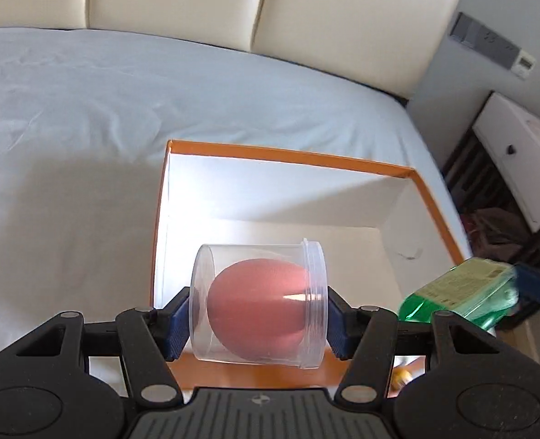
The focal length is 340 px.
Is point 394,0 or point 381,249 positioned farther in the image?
point 394,0

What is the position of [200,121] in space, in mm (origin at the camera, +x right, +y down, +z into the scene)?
(-116, -165, 551)

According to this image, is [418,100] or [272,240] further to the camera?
[418,100]

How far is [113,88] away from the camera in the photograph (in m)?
0.571

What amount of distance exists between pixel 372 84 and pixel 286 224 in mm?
594

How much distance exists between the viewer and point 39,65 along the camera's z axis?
582 millimetres

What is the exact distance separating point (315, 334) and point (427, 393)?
0.073 metres

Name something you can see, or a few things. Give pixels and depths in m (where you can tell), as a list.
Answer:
- clear plastic jar (258, 303)
- open orange box (290, 156): 0.355 m
- green bottle (460, 291): 0.175 m
- grey sheet (30, 113): 0.473 m
- white nightstand (532, 163): 0.664 m

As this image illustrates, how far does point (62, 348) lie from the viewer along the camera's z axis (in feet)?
0.225

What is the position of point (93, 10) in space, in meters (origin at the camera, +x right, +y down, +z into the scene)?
(-0.462, -0.552, 0.688)

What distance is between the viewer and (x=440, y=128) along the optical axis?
3.262ft

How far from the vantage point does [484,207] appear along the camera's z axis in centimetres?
113.1

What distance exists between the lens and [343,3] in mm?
677

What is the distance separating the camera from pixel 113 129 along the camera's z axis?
488mm

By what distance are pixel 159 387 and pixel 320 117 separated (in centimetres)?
64.7

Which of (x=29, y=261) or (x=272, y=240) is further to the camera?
(x=272, y=240)

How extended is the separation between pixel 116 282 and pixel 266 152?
0.685ft

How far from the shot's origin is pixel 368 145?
0.627 meters
